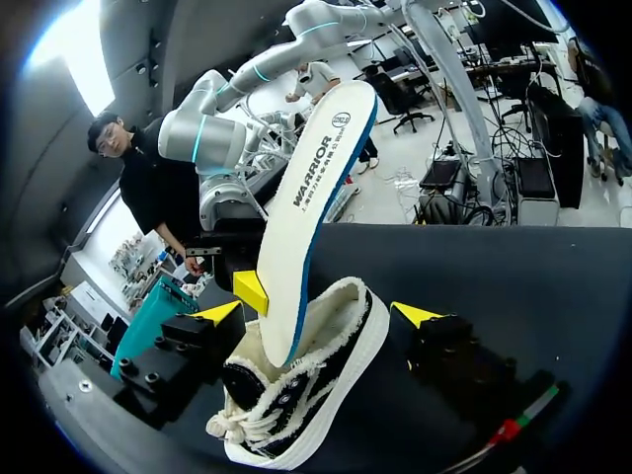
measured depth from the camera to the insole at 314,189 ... 11.9 cm
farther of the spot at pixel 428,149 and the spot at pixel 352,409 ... The spot at pixel 428,149
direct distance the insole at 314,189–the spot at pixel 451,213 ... 105.8 cm
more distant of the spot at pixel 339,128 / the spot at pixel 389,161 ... The spot at pixel 389,161
